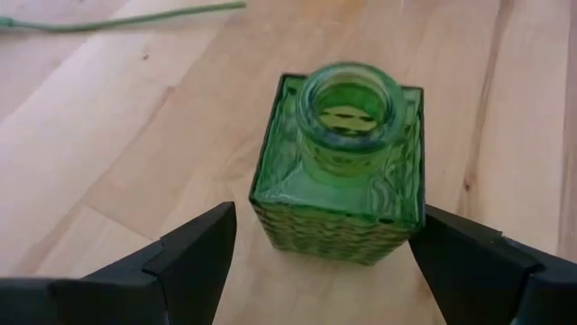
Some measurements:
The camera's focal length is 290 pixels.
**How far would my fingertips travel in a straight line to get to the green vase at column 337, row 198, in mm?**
25 mm

